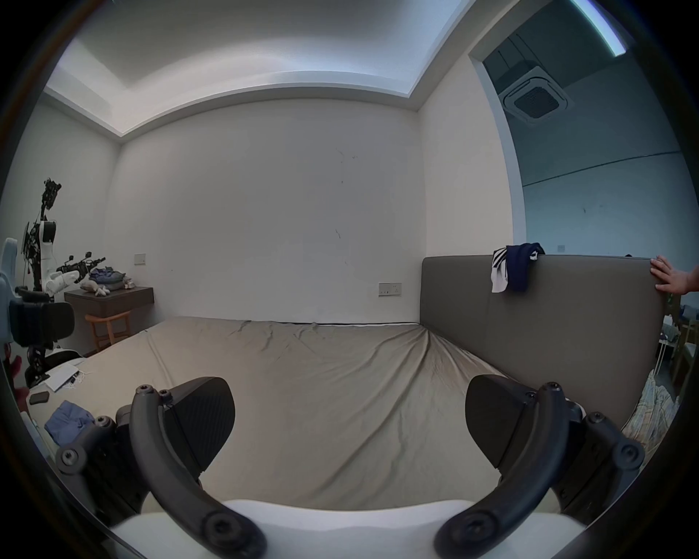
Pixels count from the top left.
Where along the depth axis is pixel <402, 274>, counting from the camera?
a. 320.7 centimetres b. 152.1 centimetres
b. 152.1 centimetres

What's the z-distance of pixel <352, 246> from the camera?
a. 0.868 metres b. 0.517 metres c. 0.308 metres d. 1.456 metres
d. 1.456 metres

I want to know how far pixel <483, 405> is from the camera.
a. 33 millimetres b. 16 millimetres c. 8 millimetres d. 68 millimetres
d. 68 millimetres

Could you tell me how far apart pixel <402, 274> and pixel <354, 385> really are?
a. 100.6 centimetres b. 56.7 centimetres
a. 100.6 centimetres

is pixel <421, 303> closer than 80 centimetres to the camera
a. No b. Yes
a. No

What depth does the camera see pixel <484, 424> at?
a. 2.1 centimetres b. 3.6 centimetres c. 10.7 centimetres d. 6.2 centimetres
d. 6.2 centimetres

